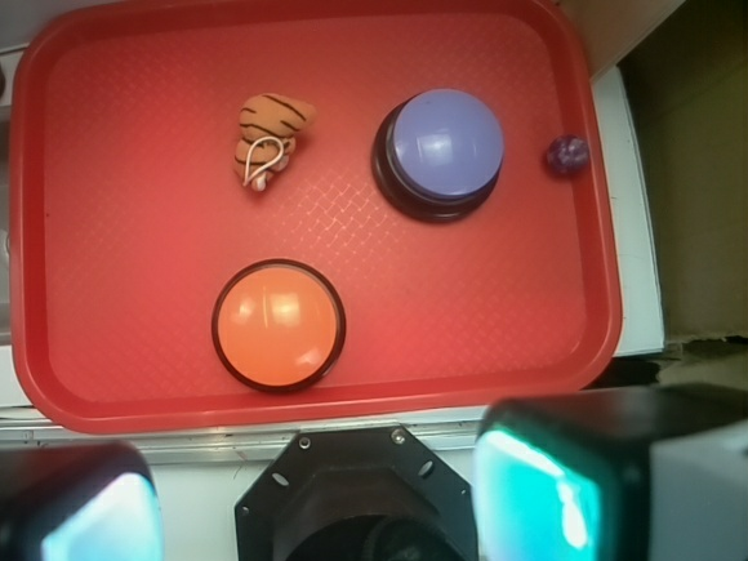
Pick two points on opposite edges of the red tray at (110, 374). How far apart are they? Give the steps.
Actual span ≈ 40.3 cm
Edges: (11, 222), (604, 191)
Span in pixels = √((604 - 11)² + (222 - 191)²) = 594 px
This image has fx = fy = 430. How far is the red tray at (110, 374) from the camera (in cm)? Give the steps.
Depth = focal length × actual span / span in pixels = 430 × 40.3 / 594 = 29.2 cm
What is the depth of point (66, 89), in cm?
28.6
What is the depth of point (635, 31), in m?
0.243
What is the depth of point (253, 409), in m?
0.269
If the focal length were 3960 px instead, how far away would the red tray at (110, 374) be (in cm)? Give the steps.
Depth = focal length × actual span / span in pixels = 3960 × 40.3 / 594 = 268.7 cm
